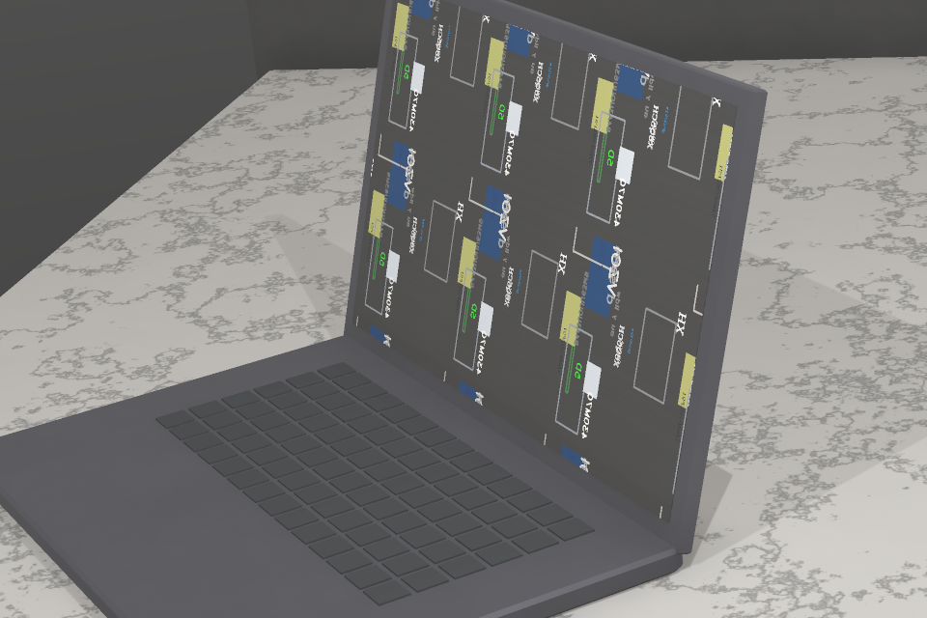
The distance between the lens and the laptop seen at <454, 359> is 4.2 feet.
Looking through the camera, the point at <385, 341> is about 4.4 feet away.
Looking through the camera, the point at <47, 572> is about 3.9 feet away.
The depth at the point at <100, 570> is 3.8 feet.
The point at <237, 37> appears at a camera distance of 16.6 feet.
The additional distance from the camera to the point at <232, 21>, beyond the point at <197, 172>, is 11.3 feet.
The picture puts the point at <688, 260> at a depth of 3.6 feet.
